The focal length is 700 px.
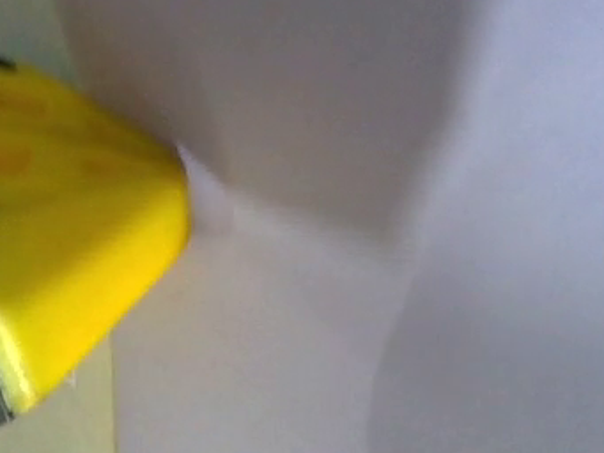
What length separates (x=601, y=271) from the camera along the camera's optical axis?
7.5 cm

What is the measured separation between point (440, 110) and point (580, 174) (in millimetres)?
17

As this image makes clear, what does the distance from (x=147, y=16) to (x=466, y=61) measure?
55mm

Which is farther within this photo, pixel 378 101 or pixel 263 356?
pixel 263 356

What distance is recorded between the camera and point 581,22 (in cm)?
7.1

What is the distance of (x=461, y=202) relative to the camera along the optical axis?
0.083 metres

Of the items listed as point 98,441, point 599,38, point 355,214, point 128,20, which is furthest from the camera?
point 98,441

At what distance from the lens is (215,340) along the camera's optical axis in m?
0.118

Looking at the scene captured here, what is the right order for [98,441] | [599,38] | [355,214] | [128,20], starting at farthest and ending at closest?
1. [98,441]
2. [128,20]
3. [355,214]
4. [599,38]

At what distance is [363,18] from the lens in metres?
0.086

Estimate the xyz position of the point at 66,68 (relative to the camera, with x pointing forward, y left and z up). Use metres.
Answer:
(0.128, 0.044, 0.029)

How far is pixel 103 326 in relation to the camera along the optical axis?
101mm

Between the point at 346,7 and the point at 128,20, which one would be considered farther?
the point at 128,20

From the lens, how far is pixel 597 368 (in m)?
0.077

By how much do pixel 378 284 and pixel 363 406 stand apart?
19 millimetres

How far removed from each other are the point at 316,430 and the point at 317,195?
0.038 metres

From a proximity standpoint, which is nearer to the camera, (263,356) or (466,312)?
(466,312)

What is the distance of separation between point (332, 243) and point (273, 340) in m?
0.021

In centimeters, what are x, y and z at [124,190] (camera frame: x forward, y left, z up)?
(9.6, 2.5, 0.5)

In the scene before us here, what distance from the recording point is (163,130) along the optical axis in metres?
0.115

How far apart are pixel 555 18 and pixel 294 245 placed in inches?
1.79

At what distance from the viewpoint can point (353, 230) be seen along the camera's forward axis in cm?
9.4

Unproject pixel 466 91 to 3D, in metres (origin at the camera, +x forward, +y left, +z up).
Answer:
(0.080, -0.018, 0.015)
